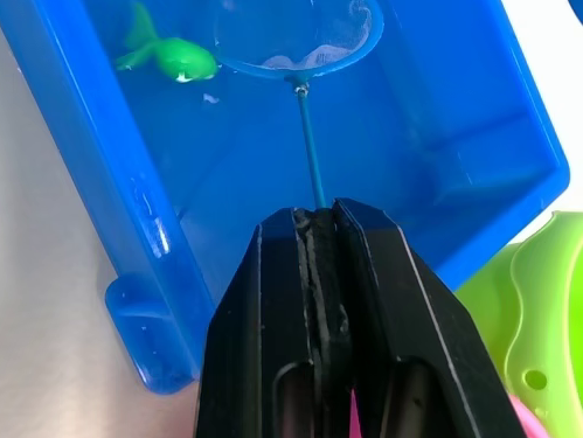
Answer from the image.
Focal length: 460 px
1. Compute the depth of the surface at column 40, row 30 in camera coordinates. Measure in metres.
roughly 0.101 metres
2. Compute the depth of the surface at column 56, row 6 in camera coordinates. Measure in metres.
roughly 0.099 metres
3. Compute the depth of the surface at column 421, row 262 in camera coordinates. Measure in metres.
roughly 0.069 metres
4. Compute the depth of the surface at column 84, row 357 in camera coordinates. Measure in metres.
roughly 0.145 metres
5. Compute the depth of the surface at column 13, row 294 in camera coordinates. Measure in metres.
roughly 0.139 metres
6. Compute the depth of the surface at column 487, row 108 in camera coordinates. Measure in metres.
roughly 0.224 metres
